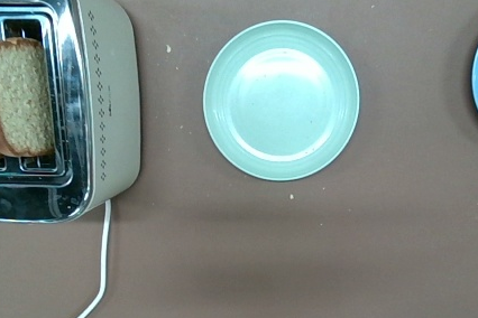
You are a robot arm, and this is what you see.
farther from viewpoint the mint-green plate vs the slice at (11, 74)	mint-green plate
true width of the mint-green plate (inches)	8
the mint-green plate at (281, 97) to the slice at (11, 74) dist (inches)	12
